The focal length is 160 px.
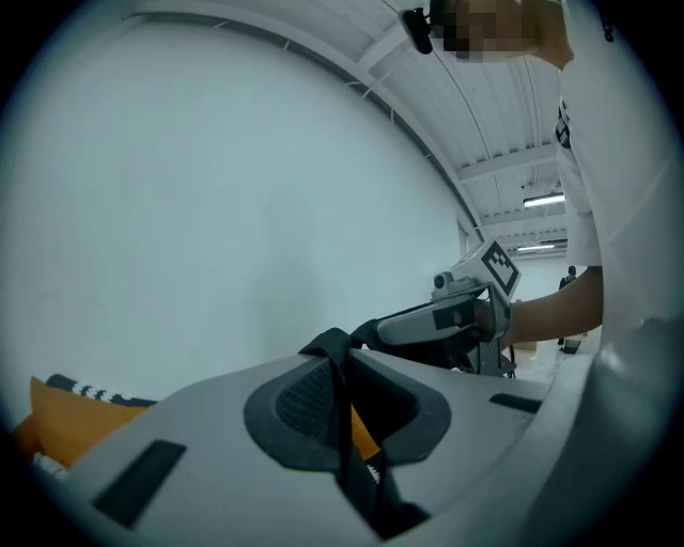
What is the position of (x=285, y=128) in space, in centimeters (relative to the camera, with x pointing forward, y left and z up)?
(65.7, 30.0, 74.1)

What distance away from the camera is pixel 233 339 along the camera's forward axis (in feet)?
1.570

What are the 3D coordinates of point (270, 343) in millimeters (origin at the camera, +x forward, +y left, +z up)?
(559, 278, -280)

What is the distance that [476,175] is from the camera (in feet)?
6.089

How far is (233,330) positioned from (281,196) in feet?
1.865

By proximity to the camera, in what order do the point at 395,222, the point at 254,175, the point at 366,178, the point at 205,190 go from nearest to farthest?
the point at 205,190
the point at 254,175
the point at 366,178
the point at 395,222

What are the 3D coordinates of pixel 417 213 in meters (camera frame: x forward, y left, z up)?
(1.416, -0.701, 0.548)

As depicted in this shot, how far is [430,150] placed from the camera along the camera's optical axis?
160.6 cm

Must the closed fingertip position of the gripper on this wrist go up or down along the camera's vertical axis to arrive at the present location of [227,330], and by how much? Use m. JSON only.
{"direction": "down", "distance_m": 0.155}

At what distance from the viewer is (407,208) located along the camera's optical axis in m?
1.305

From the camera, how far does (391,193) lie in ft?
3.844

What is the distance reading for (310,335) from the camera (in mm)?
665

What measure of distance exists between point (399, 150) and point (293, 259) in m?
1.561

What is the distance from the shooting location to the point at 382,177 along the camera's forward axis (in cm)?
111.6

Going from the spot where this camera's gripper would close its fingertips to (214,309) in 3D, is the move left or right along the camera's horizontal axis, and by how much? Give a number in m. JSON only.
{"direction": "left", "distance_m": 0.443}

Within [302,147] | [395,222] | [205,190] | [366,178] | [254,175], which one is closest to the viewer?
[205,190]

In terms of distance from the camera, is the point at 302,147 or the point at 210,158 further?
the point at 302,147

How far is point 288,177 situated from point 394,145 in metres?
1.280

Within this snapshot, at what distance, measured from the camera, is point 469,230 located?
3.550m

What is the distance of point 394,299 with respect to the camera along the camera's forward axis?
42.10 inches

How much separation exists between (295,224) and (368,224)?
1.543ft

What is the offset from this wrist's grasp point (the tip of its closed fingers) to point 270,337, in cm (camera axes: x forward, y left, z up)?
(45.3, 28.5, -20.1)

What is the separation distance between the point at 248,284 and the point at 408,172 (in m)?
1.682

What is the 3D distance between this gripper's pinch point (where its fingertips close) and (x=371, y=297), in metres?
0.833

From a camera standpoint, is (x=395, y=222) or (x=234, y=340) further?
(x=395, y=222)

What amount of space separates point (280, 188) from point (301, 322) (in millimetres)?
584
